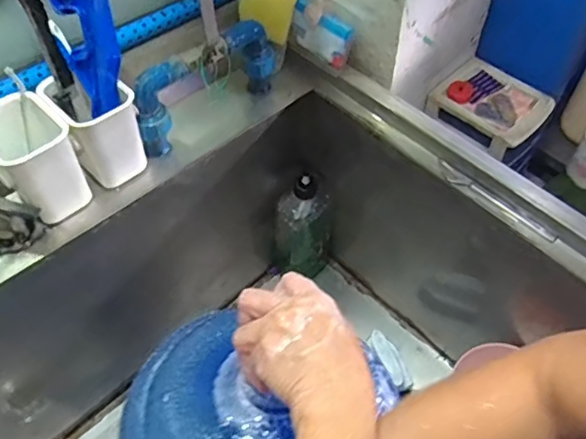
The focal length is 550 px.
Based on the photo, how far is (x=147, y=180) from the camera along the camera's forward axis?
69.6 centimetres

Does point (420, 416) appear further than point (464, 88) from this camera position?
No

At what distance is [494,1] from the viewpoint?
0.876m

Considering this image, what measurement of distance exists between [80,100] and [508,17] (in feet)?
2.290

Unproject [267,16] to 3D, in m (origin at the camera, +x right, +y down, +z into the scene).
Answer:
(-0.033, -0.270, 0.720)

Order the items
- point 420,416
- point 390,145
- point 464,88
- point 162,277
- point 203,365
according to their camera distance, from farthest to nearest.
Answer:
point 162,277 → point 464,88 → point 390,145 → point 203,365 → point 420,416

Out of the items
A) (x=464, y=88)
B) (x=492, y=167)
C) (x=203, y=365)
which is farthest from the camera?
(x=464, y=88)

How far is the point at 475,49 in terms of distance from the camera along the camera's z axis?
0.915 metres

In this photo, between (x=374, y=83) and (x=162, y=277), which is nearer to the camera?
(x=374, y=83)

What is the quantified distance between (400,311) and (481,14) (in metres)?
0.542

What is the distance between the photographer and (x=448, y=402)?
1.268ft

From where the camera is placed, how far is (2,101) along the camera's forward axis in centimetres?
59.1

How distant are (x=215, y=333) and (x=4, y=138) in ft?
0.981

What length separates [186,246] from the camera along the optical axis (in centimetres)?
99.1

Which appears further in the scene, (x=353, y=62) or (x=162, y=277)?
(x=162, y=277)

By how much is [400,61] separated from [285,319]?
46.9cm

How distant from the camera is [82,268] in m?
0.958

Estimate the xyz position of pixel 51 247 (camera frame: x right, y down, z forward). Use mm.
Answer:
(-255, 28, 627)

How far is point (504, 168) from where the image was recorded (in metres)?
0.637

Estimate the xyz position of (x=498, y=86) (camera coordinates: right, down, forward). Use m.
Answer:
(0.349, -0.225, 0.892)

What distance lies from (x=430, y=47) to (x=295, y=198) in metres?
0.312

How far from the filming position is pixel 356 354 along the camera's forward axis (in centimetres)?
40.4

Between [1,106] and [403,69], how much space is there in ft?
1.619
